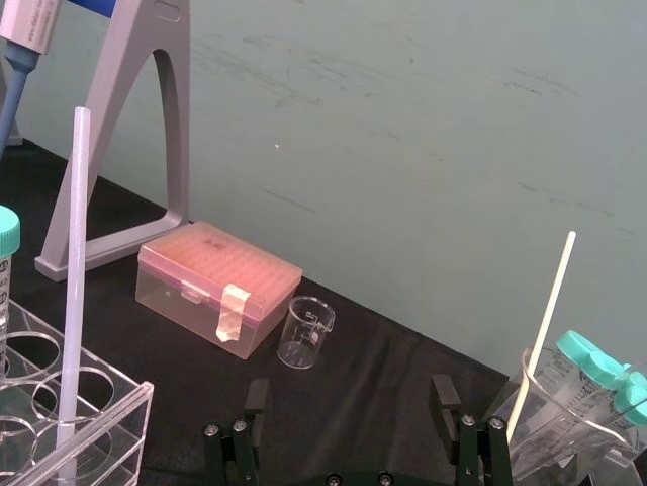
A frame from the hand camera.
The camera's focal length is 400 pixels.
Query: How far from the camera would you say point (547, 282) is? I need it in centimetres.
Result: 65.0 cm
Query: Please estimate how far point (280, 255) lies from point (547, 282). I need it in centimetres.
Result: 47.9 cm
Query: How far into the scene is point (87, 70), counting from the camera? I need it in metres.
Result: 0.798 m
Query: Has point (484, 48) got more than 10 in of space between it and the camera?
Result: Yes
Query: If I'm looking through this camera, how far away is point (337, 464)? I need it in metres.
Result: 0.269 m
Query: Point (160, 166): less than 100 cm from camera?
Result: Yes
